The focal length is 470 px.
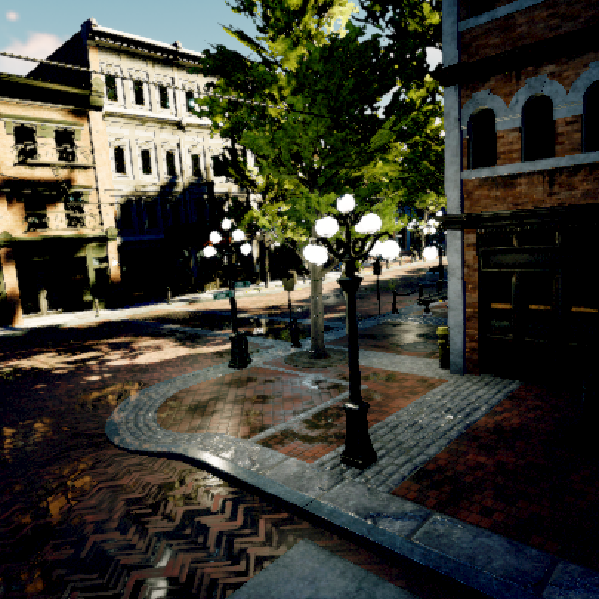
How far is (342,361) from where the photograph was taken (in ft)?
38.9

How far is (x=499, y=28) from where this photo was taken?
8959 millimetres

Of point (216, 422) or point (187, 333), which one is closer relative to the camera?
point (216, 422)

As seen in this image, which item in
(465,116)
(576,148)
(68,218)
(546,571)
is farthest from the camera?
(68,218)

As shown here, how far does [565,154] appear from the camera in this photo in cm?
856

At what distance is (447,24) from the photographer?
30.8ft

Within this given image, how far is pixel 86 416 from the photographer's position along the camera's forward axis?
957 cm

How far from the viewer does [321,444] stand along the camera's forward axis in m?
7.38

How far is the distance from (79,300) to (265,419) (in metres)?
18.9

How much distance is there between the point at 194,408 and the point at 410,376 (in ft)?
15.4

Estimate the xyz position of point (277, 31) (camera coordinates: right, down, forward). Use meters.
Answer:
(-0.52, -5.96, 10.56)

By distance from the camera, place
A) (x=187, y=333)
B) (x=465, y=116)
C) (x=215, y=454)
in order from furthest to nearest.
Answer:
1. (x=187, y=333)
2. (x=465, y=116)
3. (x=215, y=454)

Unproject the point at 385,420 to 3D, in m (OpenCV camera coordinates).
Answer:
(1.44, 2.06, 8.10)

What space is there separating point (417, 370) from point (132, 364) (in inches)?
312

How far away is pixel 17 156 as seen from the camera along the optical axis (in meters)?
20.4

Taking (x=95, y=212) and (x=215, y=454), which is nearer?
(x=215, y=454)

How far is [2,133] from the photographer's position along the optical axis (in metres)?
20.5

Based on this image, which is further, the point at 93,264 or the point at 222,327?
the point at 93,264

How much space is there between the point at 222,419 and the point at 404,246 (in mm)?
62032

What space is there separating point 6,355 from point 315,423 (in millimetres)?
12646

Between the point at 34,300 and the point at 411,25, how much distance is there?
2048 centimetres

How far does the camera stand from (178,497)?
6283 mm

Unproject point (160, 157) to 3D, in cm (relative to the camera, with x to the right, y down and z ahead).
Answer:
(-804, -815, 2689)
